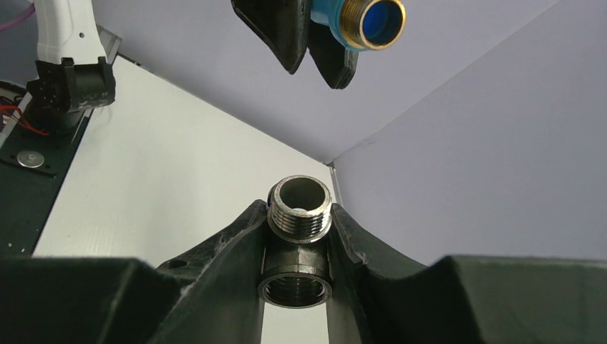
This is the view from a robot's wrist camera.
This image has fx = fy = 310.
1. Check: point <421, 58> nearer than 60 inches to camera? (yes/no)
yes
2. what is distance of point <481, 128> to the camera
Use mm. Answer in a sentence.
The depth of point <481, 128> is 775 millimetres.
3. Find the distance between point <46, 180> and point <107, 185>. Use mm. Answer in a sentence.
Going straight from point <46, 180> to point <107, 185> covers 80 millimetres.
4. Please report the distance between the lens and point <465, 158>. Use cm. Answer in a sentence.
Looking through the camera, point <465, 158> is about 78 centimetres away.
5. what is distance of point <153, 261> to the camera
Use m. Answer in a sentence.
From the lens, point <153, 261> is about 0.50 metres away.
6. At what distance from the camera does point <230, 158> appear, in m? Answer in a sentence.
Looking through the camera, point <230, 158> is about 0.75 metres away.
